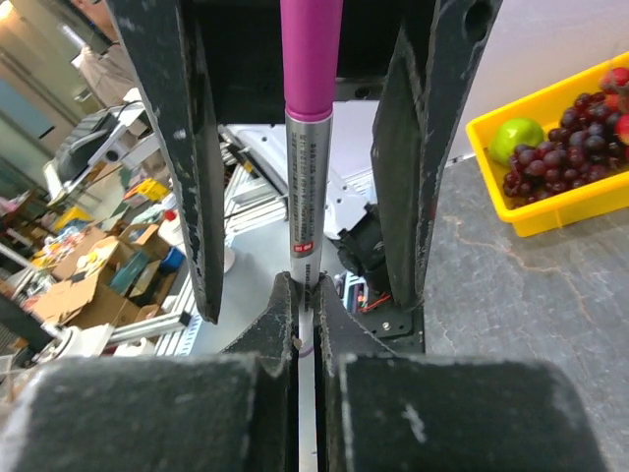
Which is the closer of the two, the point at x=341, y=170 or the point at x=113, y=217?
The point at x=341, y=170
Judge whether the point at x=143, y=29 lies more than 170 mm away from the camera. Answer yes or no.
No
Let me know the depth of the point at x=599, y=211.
474 mm
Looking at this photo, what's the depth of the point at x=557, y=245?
486 mm
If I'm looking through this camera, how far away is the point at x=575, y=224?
490 mm
